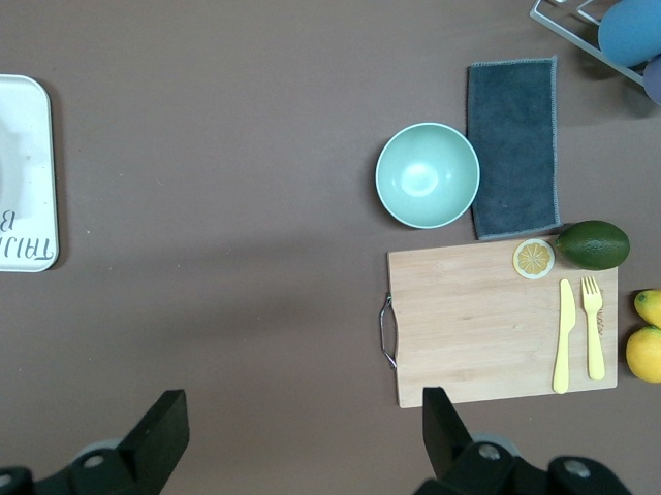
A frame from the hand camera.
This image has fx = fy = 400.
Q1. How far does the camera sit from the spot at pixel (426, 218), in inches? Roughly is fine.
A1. 21in

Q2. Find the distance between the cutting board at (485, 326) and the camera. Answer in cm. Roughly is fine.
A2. 58cm

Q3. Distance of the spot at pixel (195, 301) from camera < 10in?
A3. no

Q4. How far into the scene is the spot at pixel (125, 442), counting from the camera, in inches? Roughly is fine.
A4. 5in

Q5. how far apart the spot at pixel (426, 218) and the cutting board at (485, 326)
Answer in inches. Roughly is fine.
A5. 7in

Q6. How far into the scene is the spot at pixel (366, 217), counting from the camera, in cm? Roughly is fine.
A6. 56cm

